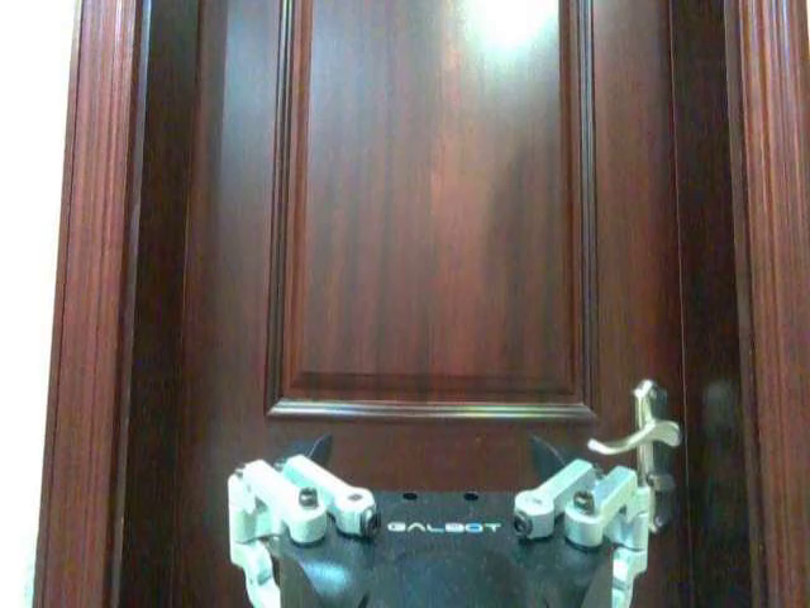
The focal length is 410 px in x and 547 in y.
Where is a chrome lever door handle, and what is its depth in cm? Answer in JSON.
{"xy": [665, 431], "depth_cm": 49.4}
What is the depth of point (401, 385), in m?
0.549
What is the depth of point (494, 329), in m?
0.556
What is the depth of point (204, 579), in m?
0.520
